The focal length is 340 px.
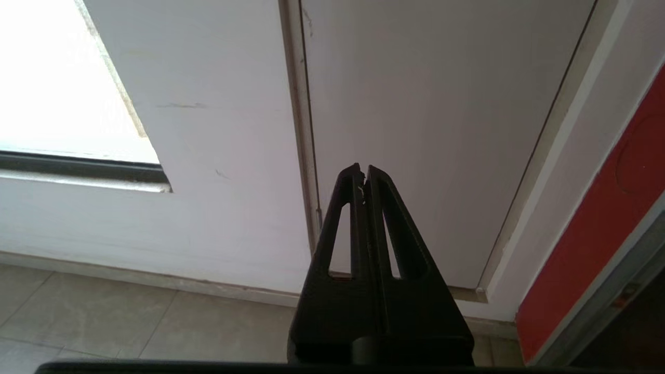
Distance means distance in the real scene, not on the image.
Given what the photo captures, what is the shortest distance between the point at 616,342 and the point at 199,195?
1.111m

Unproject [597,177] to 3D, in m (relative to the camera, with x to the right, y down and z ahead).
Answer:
(0.549, -0.024, 0.696)

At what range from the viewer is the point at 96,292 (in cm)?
138.6

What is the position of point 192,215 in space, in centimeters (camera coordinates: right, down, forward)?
(-43.4, 8.1, 105.1)

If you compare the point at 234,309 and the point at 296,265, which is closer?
the point at 296,265

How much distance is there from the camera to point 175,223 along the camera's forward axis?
109.7 cm

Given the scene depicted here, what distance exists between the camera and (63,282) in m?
1.432

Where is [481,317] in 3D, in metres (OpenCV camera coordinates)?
(0.502, 0.432, 1.132)

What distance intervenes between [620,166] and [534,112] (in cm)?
17.9

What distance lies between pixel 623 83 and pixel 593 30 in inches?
4.22

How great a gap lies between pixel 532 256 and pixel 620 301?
0.225 meters

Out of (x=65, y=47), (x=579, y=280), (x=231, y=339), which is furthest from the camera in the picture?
(x=231, y=339)

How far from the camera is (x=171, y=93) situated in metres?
0.769

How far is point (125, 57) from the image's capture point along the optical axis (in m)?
0.728

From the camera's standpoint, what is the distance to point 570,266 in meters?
0.771

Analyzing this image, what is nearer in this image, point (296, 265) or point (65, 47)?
point (65, 47)

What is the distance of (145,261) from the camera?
1.295 m

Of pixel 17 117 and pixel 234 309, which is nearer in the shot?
pixel 17 117

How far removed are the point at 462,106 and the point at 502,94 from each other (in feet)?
0.254

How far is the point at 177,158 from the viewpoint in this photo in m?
0.901

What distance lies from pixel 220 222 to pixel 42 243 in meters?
0.890

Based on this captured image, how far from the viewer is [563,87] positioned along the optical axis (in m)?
0.639

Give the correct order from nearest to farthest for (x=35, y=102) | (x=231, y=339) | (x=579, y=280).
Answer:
(x=579, y=280), (x=35, y=102), (x=231, y=339)
